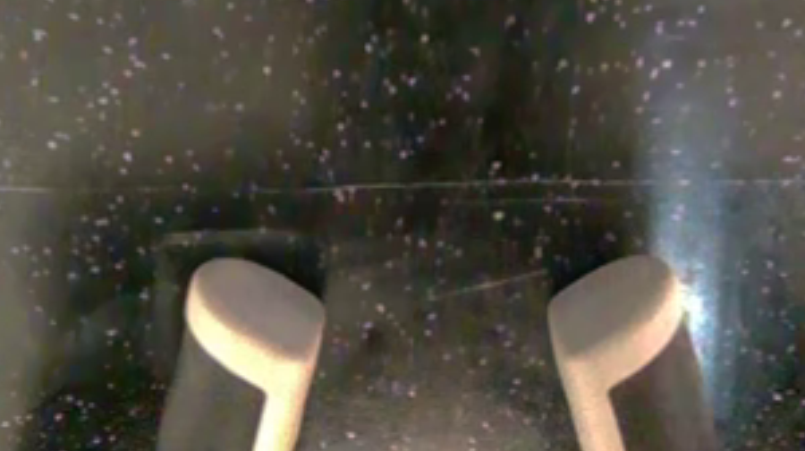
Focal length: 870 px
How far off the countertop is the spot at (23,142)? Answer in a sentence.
It's 0.0 in up.
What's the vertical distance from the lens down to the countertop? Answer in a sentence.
The camera is at 3.2 in.
